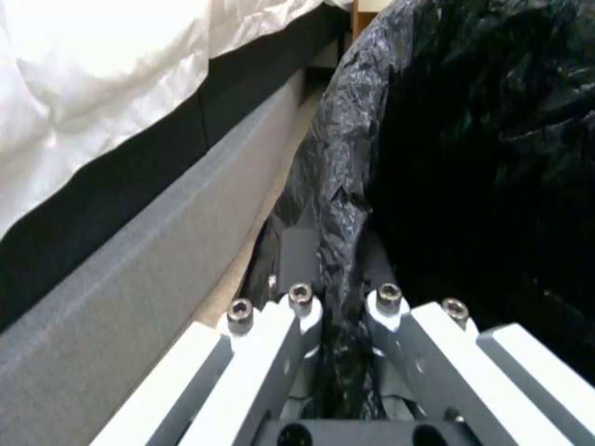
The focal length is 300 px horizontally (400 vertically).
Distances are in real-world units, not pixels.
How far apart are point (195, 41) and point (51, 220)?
229 millimetres

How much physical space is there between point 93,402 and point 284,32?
654mm

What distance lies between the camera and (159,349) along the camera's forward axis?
1.591ft

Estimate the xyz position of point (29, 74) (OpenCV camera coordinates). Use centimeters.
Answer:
(-22.1, -9.2, 24.7)

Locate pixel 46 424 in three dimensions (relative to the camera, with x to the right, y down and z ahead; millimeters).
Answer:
(-285, 173, 341)

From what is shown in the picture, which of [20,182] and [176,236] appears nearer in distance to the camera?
[20,182]

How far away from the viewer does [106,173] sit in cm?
36.5

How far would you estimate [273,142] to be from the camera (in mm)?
778

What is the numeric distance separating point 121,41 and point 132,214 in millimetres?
181

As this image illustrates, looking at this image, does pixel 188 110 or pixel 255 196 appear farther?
pixel 255 196

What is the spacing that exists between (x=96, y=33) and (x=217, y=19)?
182mm

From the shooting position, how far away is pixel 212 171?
0.541 metres

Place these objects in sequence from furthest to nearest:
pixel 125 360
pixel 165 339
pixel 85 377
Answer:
pixel 165 339 → pixel 125 360 → pixel 85 377

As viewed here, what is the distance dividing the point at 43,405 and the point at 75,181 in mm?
189

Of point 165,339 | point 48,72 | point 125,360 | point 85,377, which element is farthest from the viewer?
point 165,339

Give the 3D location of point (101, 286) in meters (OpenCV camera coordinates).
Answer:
(-0.238, 0.058, 0.365)

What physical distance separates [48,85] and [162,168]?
0.634 ft

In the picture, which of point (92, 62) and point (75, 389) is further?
point (75, 389)

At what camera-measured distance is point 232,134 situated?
24.14 inches

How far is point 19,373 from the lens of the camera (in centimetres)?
30.3

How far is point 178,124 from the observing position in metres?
0.465

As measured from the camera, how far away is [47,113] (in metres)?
0.271

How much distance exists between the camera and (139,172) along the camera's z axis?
1.354 ft
